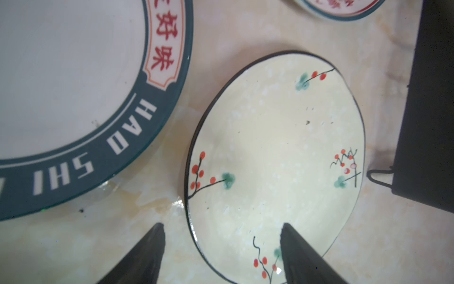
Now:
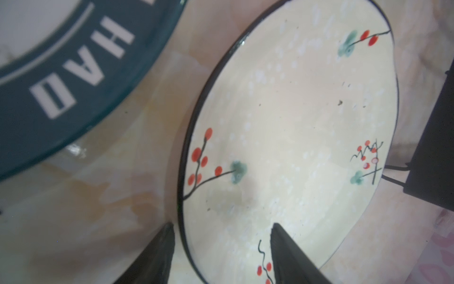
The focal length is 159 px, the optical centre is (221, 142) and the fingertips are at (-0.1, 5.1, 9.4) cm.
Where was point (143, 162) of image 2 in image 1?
[162, 177]
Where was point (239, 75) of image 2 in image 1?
[219, 115]
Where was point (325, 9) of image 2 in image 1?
[275, 66]
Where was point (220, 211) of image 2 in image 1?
[217, 210]
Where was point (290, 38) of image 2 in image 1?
[254, 87]
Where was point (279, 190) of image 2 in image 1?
[265, 195]
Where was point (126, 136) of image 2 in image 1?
[152, 161]
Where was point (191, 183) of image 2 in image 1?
[192, 188]
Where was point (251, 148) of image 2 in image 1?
[237, 163]
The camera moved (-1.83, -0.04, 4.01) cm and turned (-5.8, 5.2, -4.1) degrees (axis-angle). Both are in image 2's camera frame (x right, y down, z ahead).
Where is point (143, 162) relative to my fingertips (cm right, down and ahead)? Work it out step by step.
Match in image 1: (162, 177)
Lens distortion: small
Without the rotation = (162, 177) rotated by (5.8, -5.2, 4.1) degrees = (144, 157)
Parallax in y = 157 − 162 = -5 px, too small to triangulate
Depth ≈ 8.1 cm
Right of the camera = (x − centre x) × depth ÷ focal length = (143 − 221) × 8.1 ÷ 159 = -4.0 cm
Down from the camera = (y − centre y) × depth ÷ focal length = (162 − 142) × 8.1 ÷ 159 = 1.0 cm
Offset = (right, down, depth) − fingertips = (-4.0, 1.0, 8.1) − (-0.1, 5.1, 9.4) = (-3.9, -4.1, -1.3) cm
Between the fingers? no
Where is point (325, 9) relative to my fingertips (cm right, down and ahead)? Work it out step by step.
Match in image 1: (275, 66)
Lens distortion: small
Without the rotation = (275, 66) rotated by (5.8, -5.2, 4.1) degrees = (268, 51)
Parallax in x = 268 − 325 = -57 px
Pixels from centre = 268 − 221 = 47 px
Depth = (focal length × move right − pixels from centre × move ahead) ÷ parallax = (159 × (-1.83) − 47 × 4.01) ÷ (-57) = (-290.97 − 188.47) ÷ (-57) = -479.44 ÷ (-57) = 8.4 cm
Right of the camera ≈ 5.5 cm
Down from the camera ≈ -6.6 cm
Offset = (right, down, depth) − fingertips = (5.5, -6.6, 8.4) − (-0.1, 5.1, 9.4) = (5.6, -11.7, -1.0) cm
Between the fingers? no
